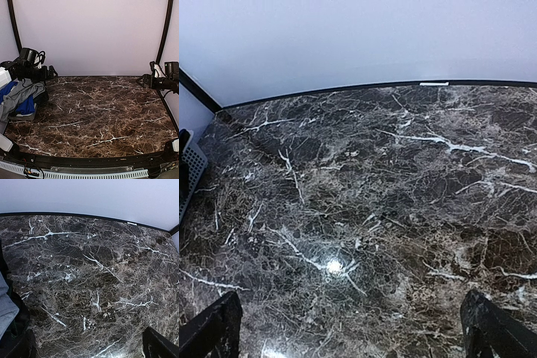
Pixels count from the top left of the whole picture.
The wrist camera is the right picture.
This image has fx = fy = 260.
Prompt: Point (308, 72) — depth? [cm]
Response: 58.7 centimetres

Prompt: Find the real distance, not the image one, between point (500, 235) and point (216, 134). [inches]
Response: 32.0 inches

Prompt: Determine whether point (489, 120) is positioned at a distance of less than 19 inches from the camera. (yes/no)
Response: yes

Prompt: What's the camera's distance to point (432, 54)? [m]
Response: 0.440 metres

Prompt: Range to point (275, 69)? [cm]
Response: 60.9 centimetres

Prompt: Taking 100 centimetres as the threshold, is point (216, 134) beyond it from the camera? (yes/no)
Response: no

